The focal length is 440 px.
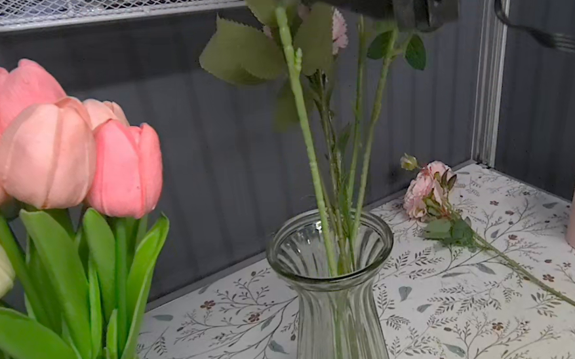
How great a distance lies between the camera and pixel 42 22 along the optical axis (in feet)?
1.400

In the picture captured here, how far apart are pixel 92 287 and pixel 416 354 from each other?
1.215 ft

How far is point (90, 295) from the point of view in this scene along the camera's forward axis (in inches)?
10.15

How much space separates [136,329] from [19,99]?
5.04 inches

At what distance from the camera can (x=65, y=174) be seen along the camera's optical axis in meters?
0.215

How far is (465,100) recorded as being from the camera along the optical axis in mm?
871

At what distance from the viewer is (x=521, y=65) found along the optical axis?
81.5 centimetres

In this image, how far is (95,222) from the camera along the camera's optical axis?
0.243 m

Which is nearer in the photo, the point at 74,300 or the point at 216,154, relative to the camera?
the point at 74,300

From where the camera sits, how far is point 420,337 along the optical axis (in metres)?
0.509

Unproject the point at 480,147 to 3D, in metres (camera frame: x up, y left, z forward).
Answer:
(0.067, -0.428, 0.919)

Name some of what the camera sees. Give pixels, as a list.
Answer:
- clear glass vase (340, 341)

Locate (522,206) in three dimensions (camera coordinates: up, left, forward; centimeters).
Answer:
(-4.4, -42.5, 72.8)

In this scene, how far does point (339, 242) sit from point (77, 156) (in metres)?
0.198

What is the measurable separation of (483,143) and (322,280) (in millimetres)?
753

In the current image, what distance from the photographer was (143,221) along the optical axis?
0.267m

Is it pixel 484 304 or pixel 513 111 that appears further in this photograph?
pixel 513 111

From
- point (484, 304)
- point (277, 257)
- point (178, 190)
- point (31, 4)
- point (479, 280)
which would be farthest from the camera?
point (178, 190)
